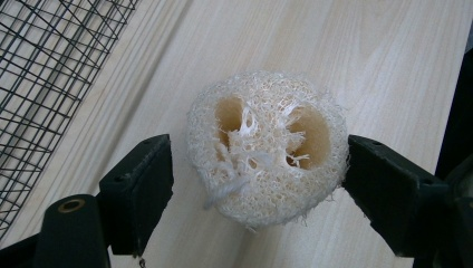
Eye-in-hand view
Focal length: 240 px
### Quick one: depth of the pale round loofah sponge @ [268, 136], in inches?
3.5 in.

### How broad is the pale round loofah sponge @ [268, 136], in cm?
5.9 cm.

